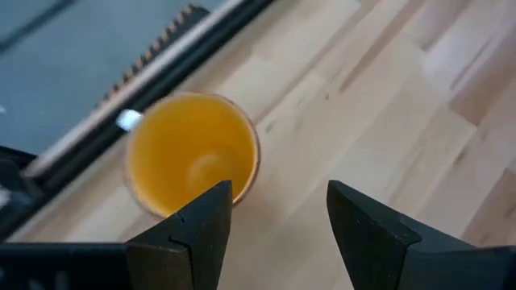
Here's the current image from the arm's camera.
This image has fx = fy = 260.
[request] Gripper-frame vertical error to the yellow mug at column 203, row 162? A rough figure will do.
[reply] 4cm down.
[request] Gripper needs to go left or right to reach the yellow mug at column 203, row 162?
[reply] left
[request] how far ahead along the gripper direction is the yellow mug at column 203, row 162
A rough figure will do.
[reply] 13cm forward.
